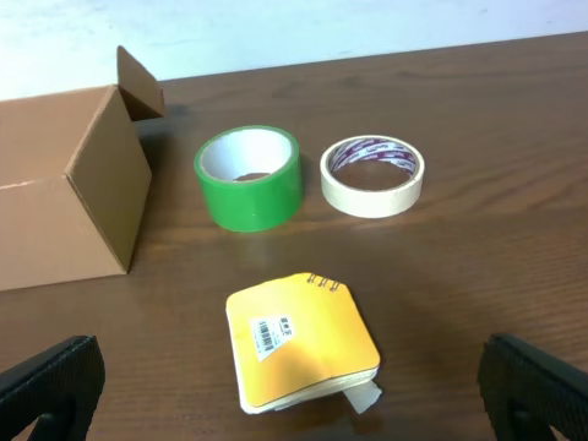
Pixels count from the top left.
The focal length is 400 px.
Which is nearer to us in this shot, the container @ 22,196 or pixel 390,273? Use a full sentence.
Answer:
Of the container @ 22,196 and pixel 390,273, nearest the camera position is the container @ 22,196.
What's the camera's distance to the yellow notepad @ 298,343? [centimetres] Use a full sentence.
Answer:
The camera sees the yellow notepad @ 298,343 at a depth of 23.3 centimetres.
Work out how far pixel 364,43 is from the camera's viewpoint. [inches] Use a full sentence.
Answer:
The distance between the lens and pixel 364,43 is 22.4 inches.
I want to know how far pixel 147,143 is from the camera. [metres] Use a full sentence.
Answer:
Pixel 147,143 sits 0.453 metres from the camera.
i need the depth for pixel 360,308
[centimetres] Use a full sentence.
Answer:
In camera coordinates, pixel 360,308 has a depth of 26.9 centimetres.
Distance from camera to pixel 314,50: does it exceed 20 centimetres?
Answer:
yes
